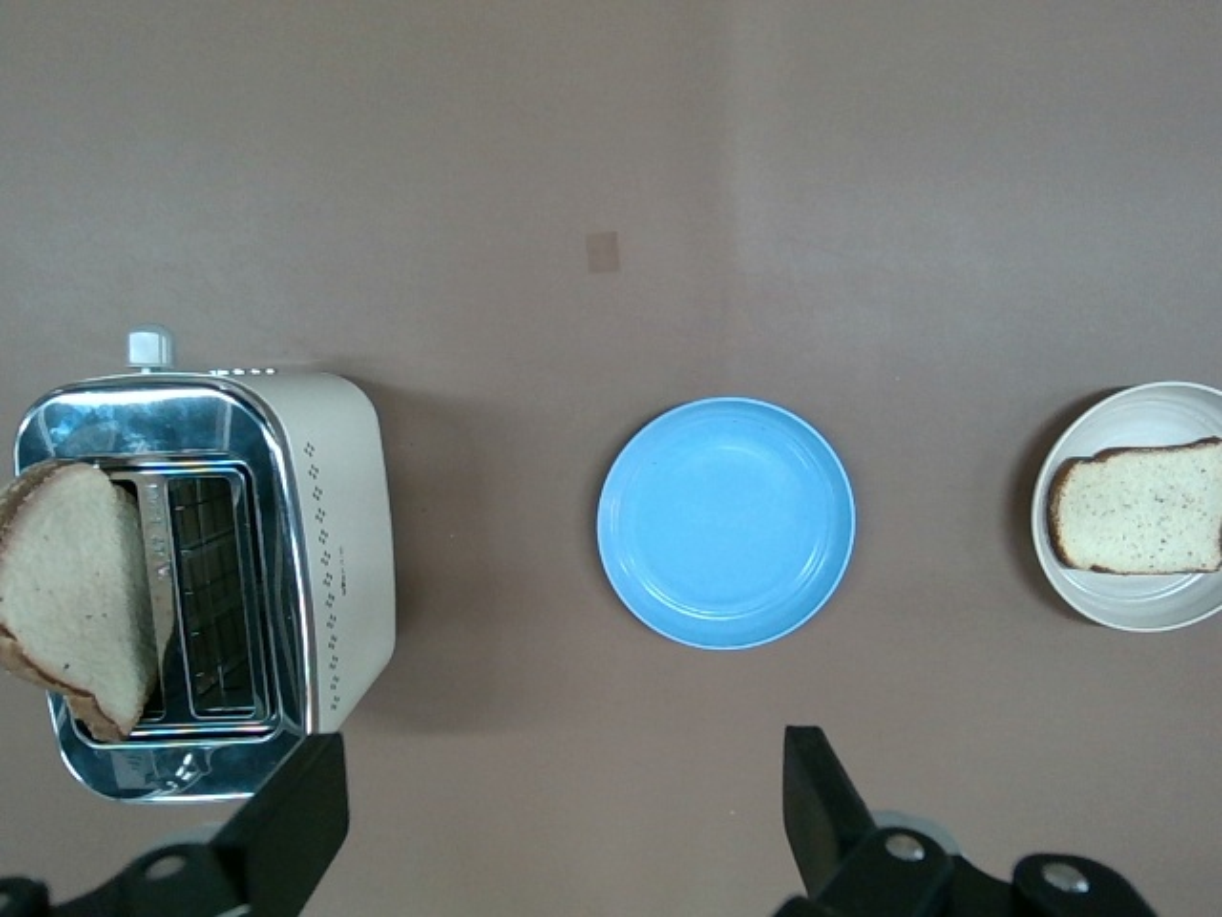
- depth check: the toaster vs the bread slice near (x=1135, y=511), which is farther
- the bread slice
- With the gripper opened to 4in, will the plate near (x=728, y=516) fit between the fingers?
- nope
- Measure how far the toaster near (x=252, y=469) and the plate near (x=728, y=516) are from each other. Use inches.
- 13.5in
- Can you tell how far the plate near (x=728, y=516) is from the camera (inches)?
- 23.0in
